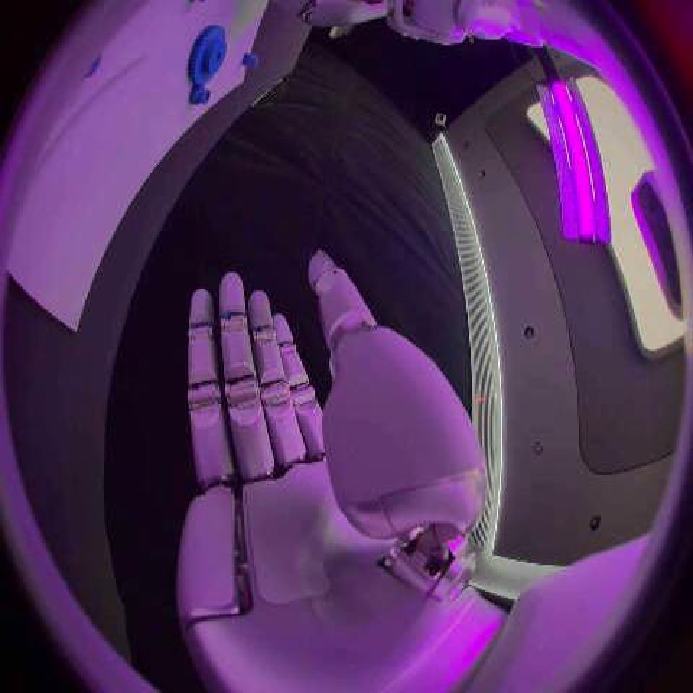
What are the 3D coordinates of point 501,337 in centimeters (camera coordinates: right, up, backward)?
(112.4, 4.9, -108.9)

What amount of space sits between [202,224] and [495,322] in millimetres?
1689

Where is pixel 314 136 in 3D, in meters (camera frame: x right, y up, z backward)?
(-0.143, 0.889, -0.799)

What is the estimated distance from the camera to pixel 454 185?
158.0 cm

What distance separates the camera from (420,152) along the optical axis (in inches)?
63.77

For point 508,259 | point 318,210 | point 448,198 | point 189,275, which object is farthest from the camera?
point 448,198

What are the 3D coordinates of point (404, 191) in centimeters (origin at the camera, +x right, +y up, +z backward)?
(44.1, 85.5, -114.3)

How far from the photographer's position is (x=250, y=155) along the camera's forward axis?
1.922ft

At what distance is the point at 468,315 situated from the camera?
3.990 feet

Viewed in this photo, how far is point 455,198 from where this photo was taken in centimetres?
153.2

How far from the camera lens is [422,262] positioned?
3.427 ft

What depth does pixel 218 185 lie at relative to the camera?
50.3cm

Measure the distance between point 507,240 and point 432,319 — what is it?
1015mm

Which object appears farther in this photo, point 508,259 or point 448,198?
point 448,198

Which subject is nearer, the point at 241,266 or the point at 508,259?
the point at 241,266

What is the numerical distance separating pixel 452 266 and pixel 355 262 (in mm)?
959

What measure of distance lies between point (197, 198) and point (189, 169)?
0.385m

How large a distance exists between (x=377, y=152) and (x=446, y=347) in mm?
1150

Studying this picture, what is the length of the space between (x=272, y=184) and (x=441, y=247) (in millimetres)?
1164

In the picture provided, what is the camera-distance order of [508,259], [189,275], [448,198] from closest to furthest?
[189,275] < [508,259] < [448,198]

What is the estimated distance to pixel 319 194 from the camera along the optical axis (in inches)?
28.77

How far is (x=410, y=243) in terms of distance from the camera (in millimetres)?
1020

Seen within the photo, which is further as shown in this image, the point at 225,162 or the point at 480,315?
the point at 480,315
